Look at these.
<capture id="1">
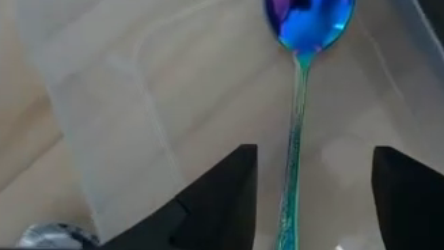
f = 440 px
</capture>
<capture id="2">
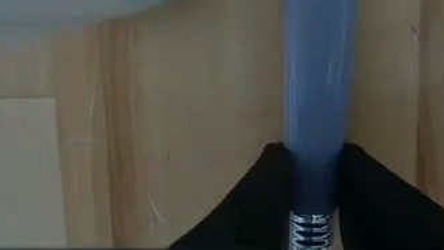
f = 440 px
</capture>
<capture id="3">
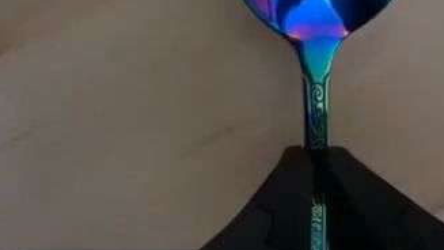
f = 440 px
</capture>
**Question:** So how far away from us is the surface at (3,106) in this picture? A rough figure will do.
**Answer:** about 11 centimeters

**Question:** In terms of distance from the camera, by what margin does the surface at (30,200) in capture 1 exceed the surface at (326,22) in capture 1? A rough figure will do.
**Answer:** about 5 centimeters

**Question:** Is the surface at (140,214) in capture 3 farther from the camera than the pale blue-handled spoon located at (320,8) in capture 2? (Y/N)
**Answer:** Y

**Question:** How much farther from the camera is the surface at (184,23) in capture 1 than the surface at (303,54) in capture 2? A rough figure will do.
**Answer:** 14 centimeters

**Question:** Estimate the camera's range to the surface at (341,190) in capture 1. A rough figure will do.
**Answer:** about 20 centimeters

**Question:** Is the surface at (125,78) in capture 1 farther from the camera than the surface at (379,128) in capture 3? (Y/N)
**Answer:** Y

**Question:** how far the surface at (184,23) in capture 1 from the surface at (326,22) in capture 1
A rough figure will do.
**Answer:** about 8 centimeters

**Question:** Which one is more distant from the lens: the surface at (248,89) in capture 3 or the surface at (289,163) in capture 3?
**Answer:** the surface at (248,89) in capture 3

